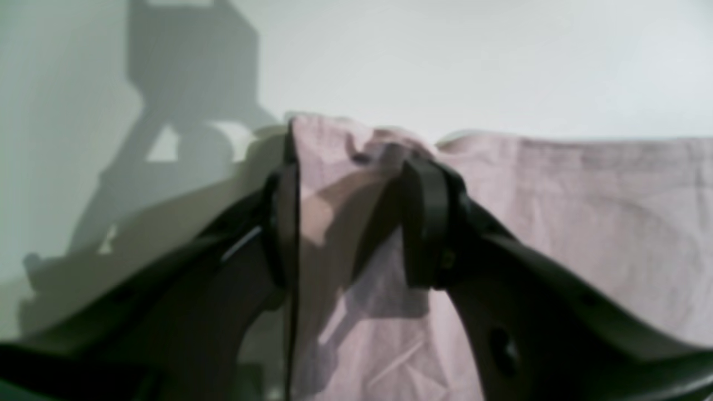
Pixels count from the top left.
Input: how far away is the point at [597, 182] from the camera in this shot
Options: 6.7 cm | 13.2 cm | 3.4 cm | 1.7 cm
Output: 13.2 cm
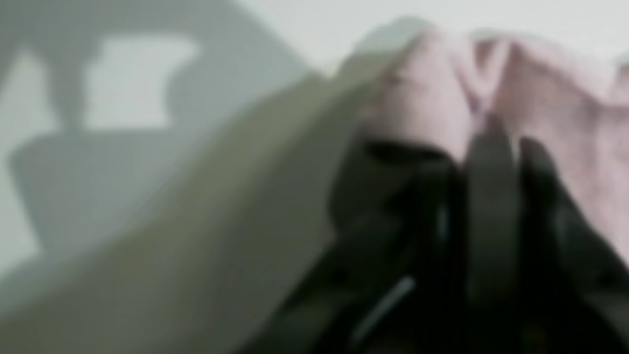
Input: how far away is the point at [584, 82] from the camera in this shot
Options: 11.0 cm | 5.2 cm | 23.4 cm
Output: 11.0 cm
